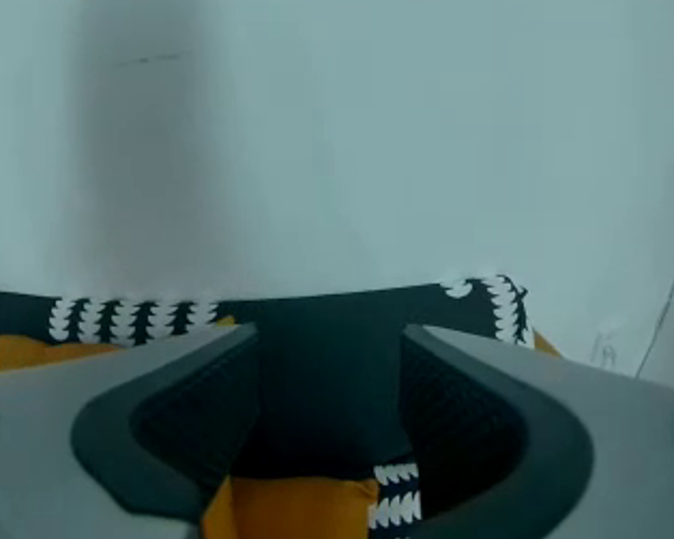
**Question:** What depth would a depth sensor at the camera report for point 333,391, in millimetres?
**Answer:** 491 millimetres

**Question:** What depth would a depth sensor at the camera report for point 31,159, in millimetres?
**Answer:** 385 millimetres

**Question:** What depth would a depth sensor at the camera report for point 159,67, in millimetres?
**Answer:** 339 millimetres

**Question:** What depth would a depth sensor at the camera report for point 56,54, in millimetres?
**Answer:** 311 millimetres

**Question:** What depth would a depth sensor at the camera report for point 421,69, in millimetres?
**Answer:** 364 millimetres

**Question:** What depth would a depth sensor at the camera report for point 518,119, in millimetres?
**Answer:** 405 millimetres

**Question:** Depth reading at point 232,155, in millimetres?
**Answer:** 405 millimetres

